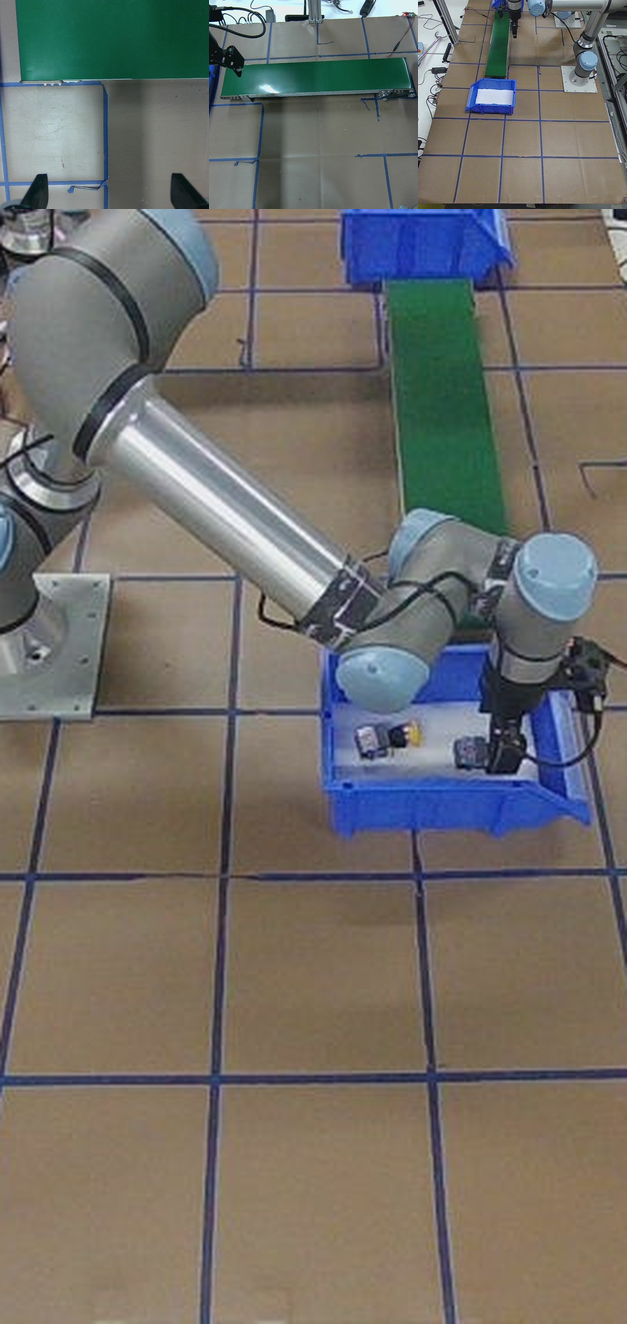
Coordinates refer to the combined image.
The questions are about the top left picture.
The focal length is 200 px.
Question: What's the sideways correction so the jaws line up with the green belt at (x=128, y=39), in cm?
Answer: right 4.7 cm

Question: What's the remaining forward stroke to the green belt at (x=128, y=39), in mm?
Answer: roughly 228 mm

